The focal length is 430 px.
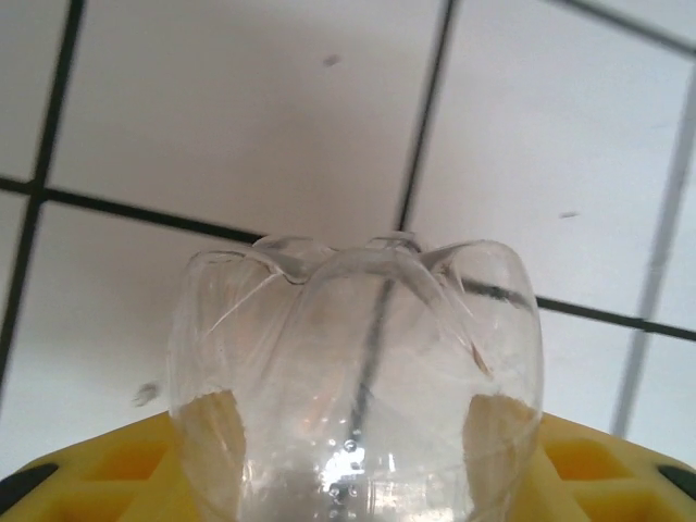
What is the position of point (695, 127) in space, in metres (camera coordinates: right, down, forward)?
(0.127, -0.049, 0.154)

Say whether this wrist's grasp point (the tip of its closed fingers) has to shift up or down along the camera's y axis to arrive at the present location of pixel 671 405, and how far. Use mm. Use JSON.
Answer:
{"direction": "down", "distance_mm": 19}

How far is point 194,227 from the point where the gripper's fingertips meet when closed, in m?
0.067

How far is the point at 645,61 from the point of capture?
148mm

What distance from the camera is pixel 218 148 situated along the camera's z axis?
120mm

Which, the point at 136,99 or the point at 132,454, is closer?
the point at 132,454

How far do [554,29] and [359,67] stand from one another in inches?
2.70

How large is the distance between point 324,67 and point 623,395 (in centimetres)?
15.3

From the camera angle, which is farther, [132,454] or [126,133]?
[126,133]

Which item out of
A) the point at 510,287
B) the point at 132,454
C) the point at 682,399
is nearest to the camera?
the point at 132,454

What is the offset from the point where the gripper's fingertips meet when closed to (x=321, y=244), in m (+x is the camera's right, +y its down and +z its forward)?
(-0.009, -0.040, 0.034)

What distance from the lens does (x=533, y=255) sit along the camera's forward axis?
0.471 ft

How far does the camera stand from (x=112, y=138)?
0.114 meters

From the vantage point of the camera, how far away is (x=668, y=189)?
0.505ft

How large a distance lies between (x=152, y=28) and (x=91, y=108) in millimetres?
27

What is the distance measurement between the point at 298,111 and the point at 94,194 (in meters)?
0.060

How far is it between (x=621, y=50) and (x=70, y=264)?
7.33 inches

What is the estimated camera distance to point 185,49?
11.7 cm

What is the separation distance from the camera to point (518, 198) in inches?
5.56

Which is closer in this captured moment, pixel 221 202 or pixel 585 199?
pixel 221 202

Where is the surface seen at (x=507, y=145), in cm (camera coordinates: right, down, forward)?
(5.2, -3.8, 13.9)

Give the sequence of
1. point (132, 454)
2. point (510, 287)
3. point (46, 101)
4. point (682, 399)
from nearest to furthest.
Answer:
point (132, 454) → point (46, 101) → point (510, 287) → point (682, 399)

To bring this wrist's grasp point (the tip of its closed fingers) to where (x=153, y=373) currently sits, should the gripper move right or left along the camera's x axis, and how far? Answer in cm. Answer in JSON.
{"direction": "left", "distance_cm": 5.5}

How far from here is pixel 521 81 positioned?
139 millimetres

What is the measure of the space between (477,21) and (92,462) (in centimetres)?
15.0

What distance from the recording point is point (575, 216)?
146 mm

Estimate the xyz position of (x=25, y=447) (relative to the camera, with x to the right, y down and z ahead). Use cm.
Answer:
(-8.6, 4.9, 11.4)
